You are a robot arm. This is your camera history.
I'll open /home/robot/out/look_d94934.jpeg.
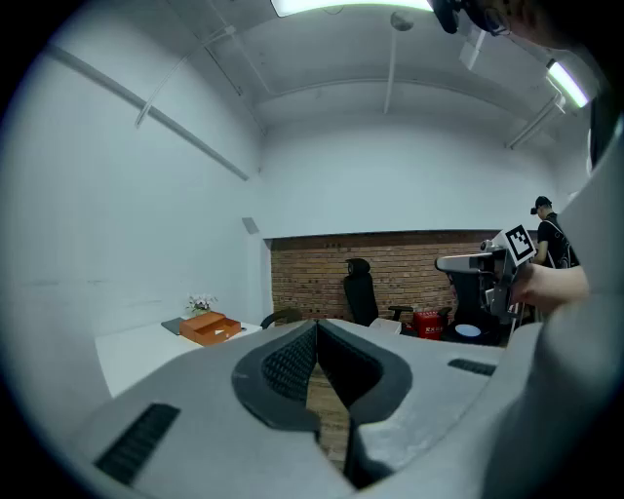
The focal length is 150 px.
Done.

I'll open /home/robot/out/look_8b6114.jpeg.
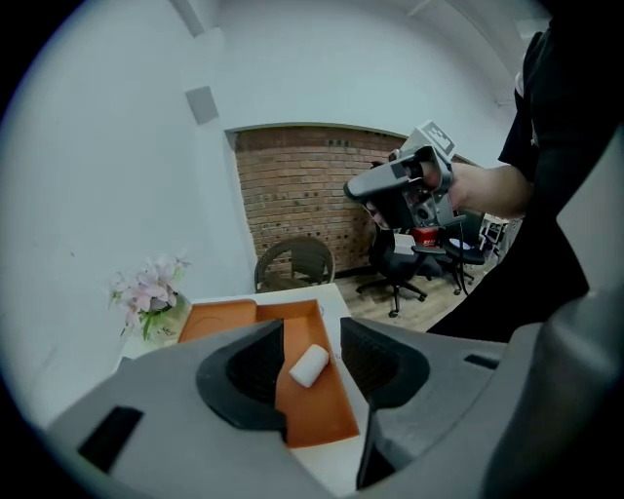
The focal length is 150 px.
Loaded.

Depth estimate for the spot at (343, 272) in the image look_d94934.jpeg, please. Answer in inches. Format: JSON {"value_in": 64.2}
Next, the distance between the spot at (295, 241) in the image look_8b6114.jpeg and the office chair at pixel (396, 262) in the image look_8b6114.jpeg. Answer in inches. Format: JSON {"value_in": 31.2}
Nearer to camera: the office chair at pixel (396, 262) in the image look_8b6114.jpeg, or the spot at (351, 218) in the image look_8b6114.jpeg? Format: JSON {"value": "office chair at pixel (396, 262) in the image look_8b6114.jpeg"}
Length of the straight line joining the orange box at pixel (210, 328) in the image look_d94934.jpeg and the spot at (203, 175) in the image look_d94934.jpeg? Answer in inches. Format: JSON {"value_in": 47.8}
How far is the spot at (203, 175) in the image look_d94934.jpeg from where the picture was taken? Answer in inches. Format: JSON {"value_in": 40.9}
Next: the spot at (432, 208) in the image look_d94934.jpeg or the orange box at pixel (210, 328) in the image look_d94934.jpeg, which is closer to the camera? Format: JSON {"value": "orange box at pixel (210, 328) in the image look_d94934.jpeg"}
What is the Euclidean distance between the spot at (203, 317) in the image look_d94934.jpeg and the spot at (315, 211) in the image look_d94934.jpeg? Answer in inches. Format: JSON {"value_in": 54.5}
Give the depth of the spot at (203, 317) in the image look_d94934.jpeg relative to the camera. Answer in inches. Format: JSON {"value_in": 29.0}
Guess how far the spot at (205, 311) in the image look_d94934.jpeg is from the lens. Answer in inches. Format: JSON {"value_in": 32.2}
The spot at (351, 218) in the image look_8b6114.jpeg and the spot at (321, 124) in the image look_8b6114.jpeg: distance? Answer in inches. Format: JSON {"value_in": 32.7}
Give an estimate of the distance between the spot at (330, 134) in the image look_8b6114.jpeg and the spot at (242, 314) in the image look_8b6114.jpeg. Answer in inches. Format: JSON {"value_in": 50.8}
